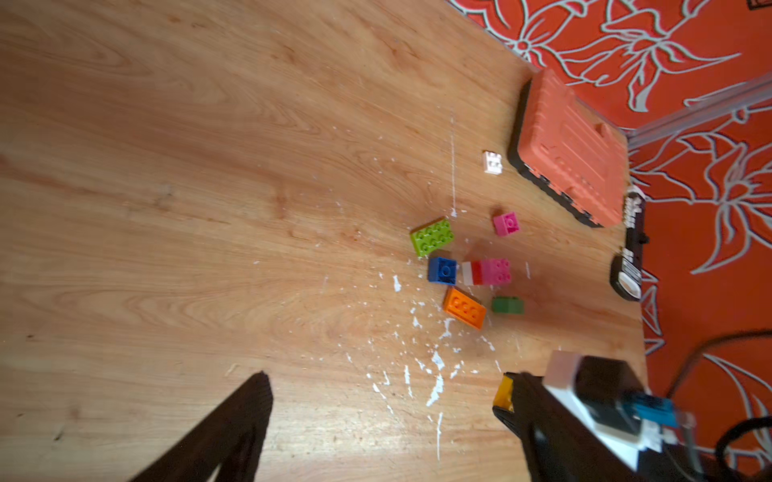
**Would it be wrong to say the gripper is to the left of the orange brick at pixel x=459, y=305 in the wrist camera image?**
no

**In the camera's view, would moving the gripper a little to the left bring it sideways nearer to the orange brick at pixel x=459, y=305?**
no

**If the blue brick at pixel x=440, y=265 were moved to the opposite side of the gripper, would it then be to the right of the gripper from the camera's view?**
no

